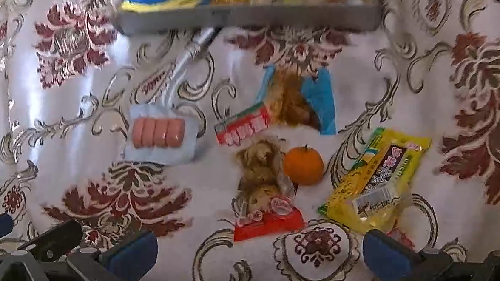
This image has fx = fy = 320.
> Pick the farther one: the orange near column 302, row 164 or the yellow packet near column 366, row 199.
the orange
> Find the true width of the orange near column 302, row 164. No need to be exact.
4 cm
